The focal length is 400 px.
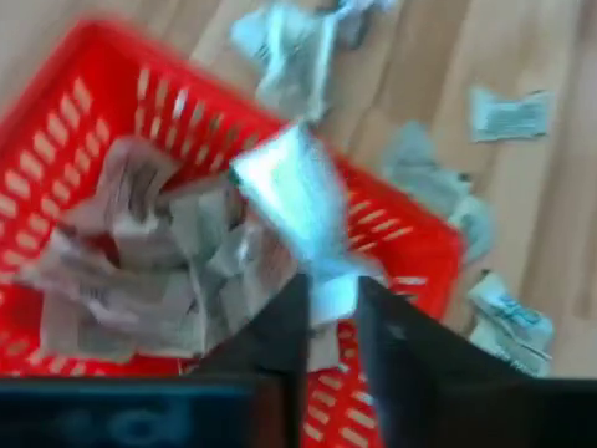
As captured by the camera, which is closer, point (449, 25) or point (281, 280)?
point (281, 280)

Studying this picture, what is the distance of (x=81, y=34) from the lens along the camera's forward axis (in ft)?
0.40

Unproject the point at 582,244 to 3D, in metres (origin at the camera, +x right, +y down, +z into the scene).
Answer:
(0.186, 0.013, 0.259)

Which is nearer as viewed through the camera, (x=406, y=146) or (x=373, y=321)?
(x=373, y=321)

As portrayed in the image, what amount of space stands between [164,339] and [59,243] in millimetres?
53

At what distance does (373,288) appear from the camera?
97mm

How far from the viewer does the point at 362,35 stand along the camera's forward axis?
8.83 inches

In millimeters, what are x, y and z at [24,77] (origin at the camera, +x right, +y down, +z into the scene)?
(-113, -60, 165)

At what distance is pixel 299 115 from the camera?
196 millimetres

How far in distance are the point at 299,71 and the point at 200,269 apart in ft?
0.36

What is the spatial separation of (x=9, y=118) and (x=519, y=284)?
0.827 ft

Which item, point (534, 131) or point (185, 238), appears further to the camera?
point (534, 131)

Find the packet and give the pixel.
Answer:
(331, 280)

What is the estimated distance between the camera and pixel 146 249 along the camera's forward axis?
158 millimetres

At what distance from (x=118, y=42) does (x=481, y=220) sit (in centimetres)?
19.7

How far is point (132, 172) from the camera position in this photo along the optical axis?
160 millimetres

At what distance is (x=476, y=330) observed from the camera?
0.692 feet

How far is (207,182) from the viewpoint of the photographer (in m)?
0.17
